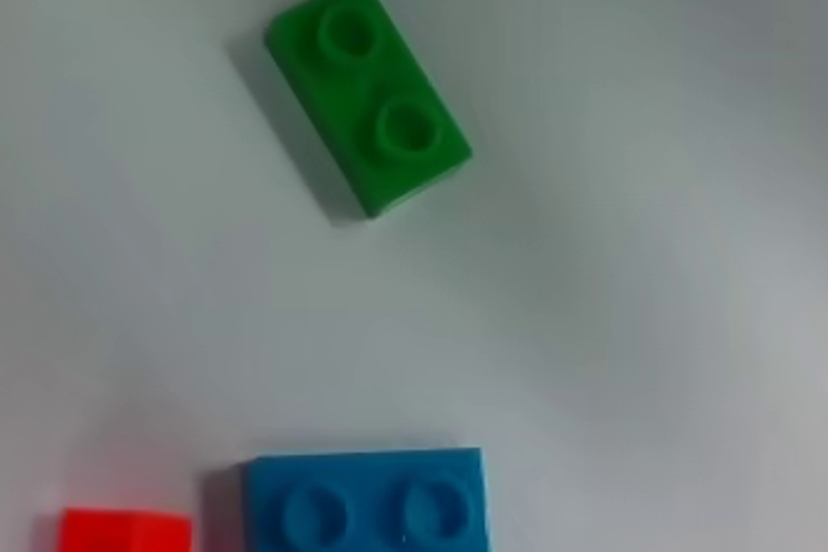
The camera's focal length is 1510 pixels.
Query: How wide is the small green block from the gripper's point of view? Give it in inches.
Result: 0.7 inches.
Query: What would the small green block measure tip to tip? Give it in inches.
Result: 1.2 inches.
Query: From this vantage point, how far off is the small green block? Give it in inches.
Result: 8.1 inches.
